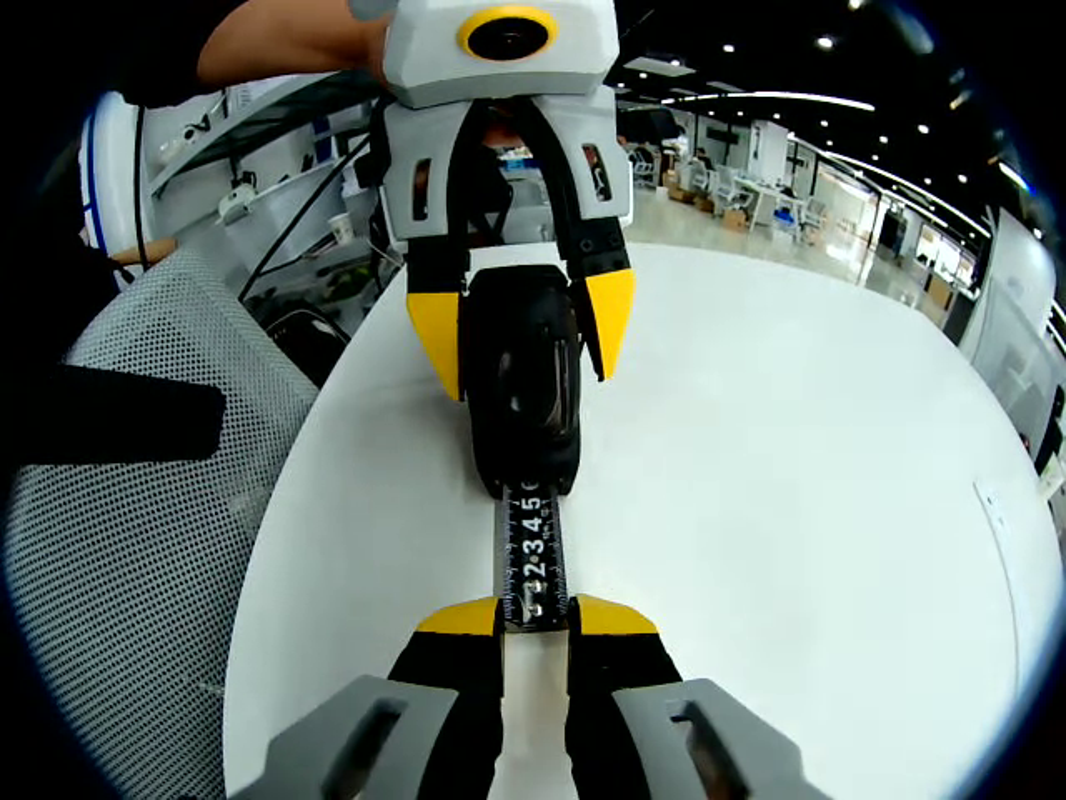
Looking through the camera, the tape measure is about 4 in away.
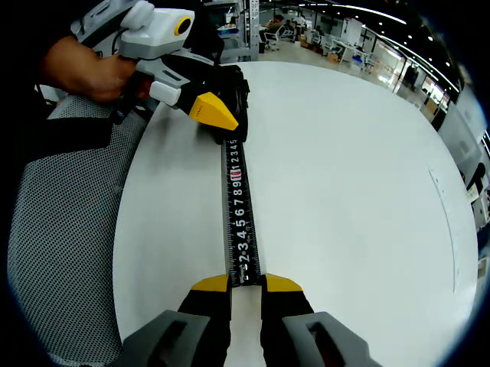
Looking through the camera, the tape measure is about 4 in away.
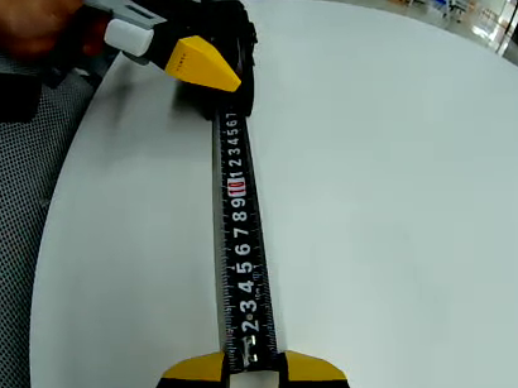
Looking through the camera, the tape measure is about 4 in away.
